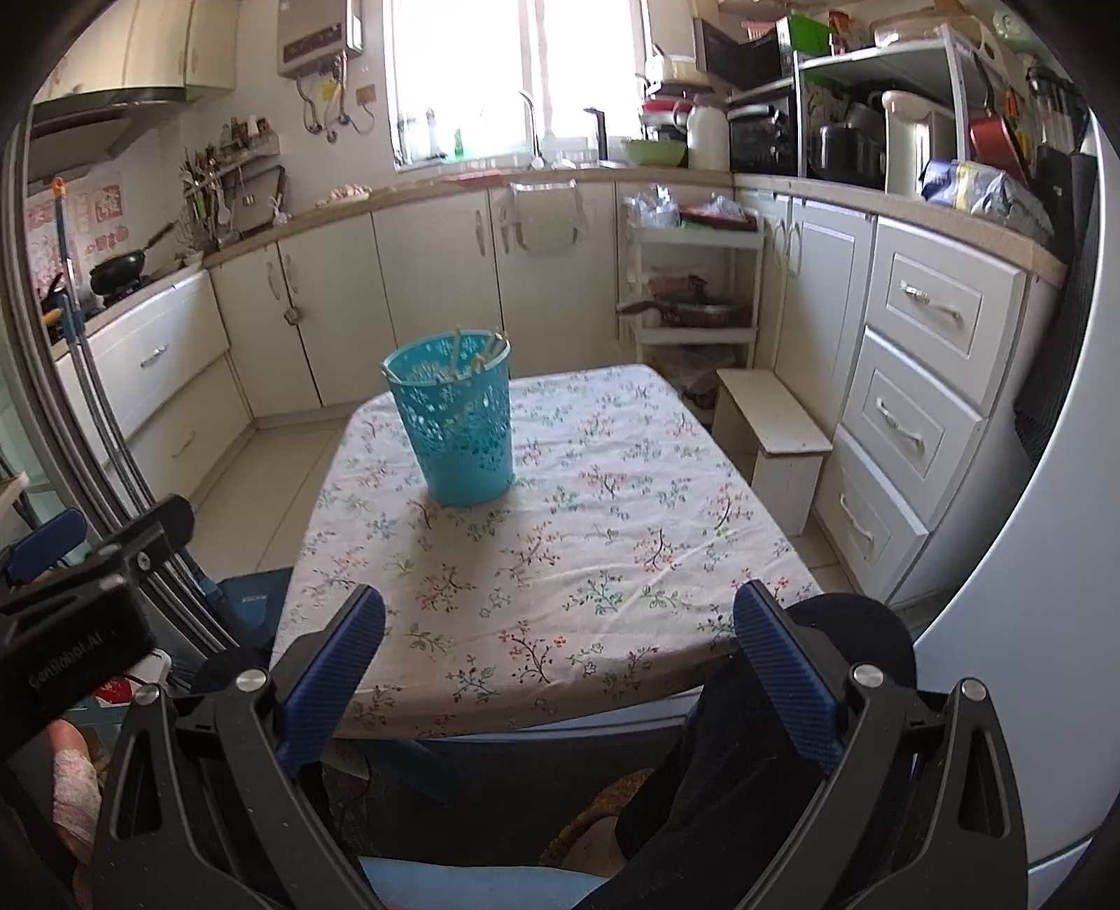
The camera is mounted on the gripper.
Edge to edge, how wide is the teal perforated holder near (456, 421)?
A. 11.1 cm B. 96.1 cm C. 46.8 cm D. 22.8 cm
A
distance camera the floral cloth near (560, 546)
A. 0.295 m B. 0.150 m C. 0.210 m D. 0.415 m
D
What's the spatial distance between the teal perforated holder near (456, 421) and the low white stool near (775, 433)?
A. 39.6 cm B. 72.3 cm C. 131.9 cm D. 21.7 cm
B
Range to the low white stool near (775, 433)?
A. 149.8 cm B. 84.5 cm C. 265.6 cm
B
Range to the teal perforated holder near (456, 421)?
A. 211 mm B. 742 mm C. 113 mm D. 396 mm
D
